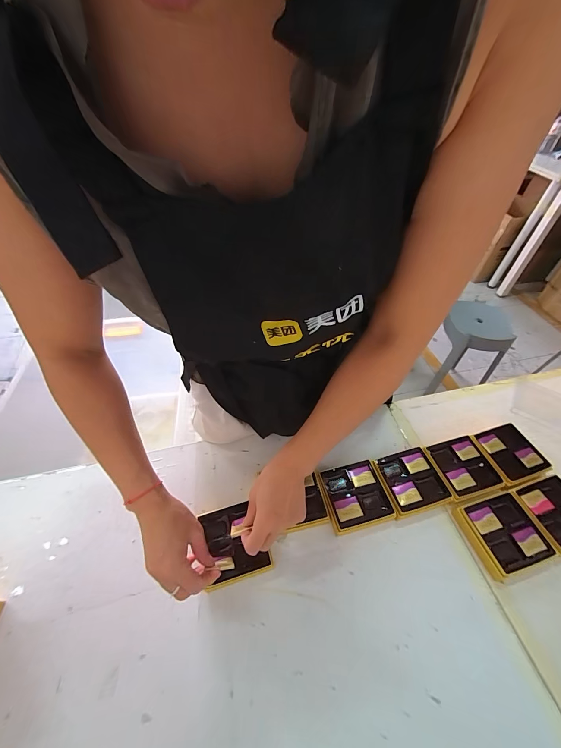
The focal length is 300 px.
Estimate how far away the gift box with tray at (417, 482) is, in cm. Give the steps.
Opposite edges: (400, 452), (427, 509)
True size ≈ 10.7 cm
Size in pixels = √((427 − 400)² + (509 − 452)²) = 63 px
Depth = focal length × true size ÷ size in pixels = 300 × 10.7 ÷ 63 = 51.0 cm
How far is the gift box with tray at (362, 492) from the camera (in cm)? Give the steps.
Opposite edges: (345, 465), (364, 527)
True size ≈ 10.7 cm
Size in pixels = √((364 − 345)² + (527 − 465)²) = 65 px
Depth = focal length × true size ÷ size in pixels = 300 × 10.7 ÷ 65 = 49.4 cm
